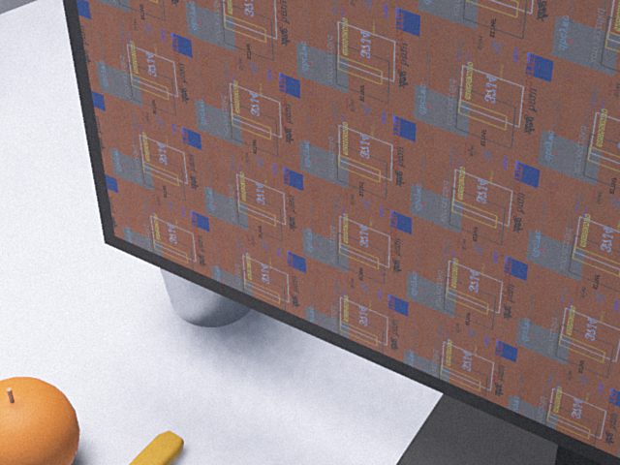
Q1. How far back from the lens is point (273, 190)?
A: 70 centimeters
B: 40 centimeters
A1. A: 70 centimeters

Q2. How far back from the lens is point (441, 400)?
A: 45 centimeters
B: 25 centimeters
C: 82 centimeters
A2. C: 82 centimeters

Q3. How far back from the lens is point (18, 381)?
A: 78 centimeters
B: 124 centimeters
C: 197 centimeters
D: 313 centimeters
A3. A: 78 centimeters

